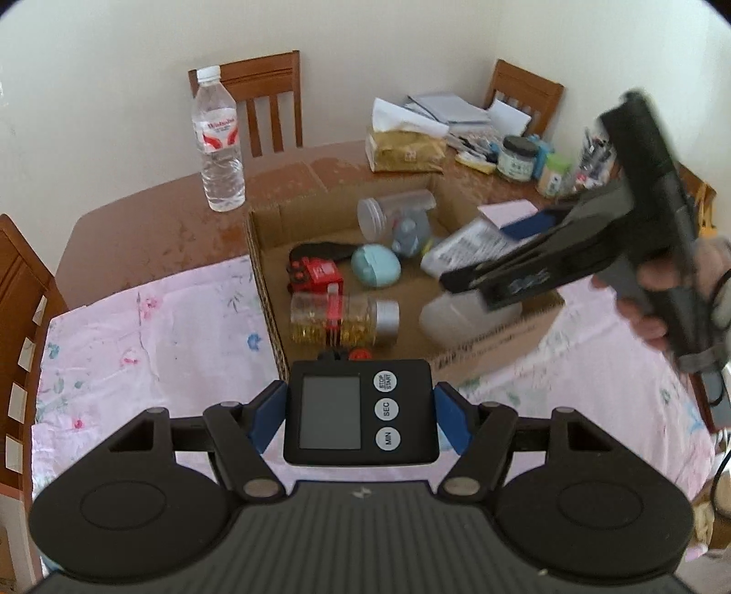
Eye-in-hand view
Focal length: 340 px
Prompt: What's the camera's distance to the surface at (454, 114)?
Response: That's 110.2 cm.

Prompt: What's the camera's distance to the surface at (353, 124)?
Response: That's 124.6 cm.

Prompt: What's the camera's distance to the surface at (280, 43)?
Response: That's 89.0 cm.

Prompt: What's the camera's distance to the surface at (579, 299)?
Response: That's 37.6 cm.

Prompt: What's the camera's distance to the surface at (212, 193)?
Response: That's 44.5 cm.

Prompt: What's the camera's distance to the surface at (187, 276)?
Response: That's 37.1 cm.

